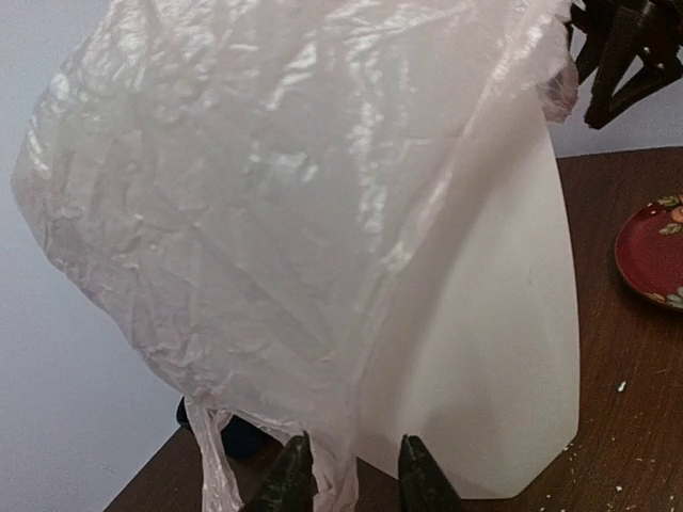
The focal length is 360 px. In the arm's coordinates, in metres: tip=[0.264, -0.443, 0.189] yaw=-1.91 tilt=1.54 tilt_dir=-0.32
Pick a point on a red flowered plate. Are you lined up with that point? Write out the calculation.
Red flowered plate: at (648, 251)
Where the gripper would land if lowered straight down: below the picture
Gap right in the picture ≈ 0.224 m
Gap up in the picture ≈ 0.177 m
Picture right, in the arm's axes = (cos(yaw), sin(yaw)) = (cos(-1.91), sin(-1.91)) = (-0.333, -0.943)
Picture up, in the arm's axes = (-sin(yaw), cos(yaw)) = (0.943, -0.333)
Move = gap right * picture right + gap up * picture up = 0.224 * (-0.333, -0.943) + 0.177 * (0.943, -0.333) = (0.092, -0.270) m
New position = tip + move = (0.264, -0.443) + (0.092, -0.270) = (0.356, -0.713) m
Length of the move = sqrt(0.092^2 + (-0.270)^2) = 0.285 m
Lined up (within 0.02 m)? 0.285 >= 0.02, so no
